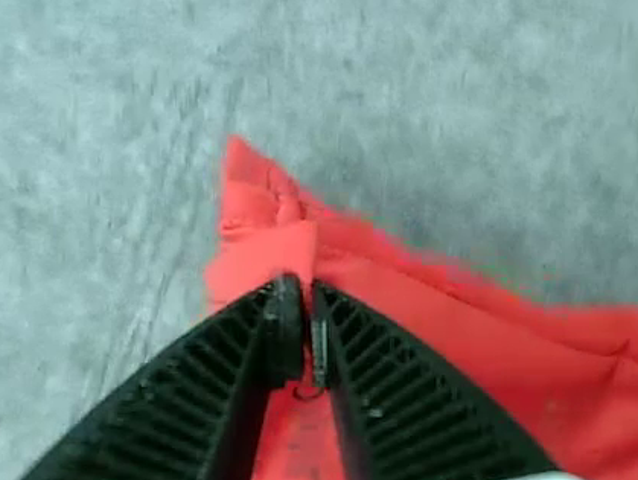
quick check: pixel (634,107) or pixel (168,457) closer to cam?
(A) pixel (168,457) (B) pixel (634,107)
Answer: A
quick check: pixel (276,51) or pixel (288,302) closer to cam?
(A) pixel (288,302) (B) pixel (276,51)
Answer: A
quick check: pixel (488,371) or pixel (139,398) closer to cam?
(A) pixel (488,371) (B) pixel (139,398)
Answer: B
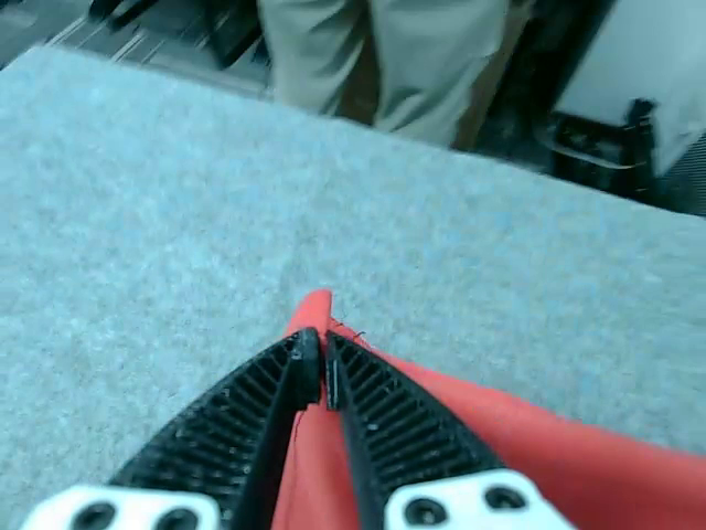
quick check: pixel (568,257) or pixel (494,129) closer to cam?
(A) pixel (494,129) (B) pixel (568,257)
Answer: B
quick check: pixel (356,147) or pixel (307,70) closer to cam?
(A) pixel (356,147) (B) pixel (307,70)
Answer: A
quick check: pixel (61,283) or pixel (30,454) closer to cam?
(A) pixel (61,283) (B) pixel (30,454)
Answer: B
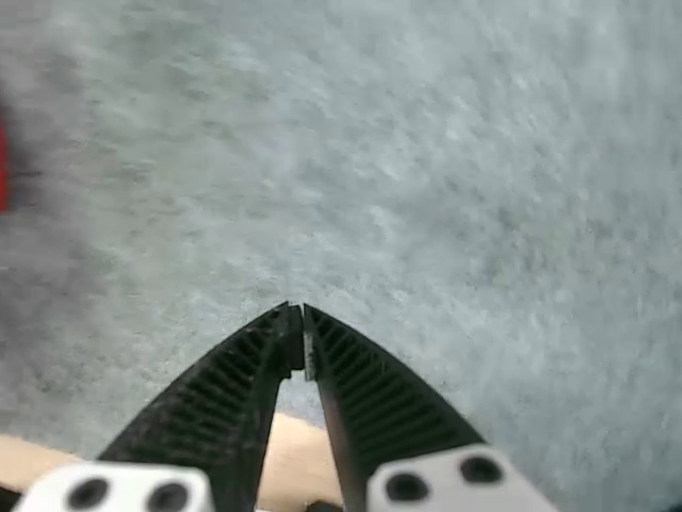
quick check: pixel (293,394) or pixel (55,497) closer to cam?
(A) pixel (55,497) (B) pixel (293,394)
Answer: A
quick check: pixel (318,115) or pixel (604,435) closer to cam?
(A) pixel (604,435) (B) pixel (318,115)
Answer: B
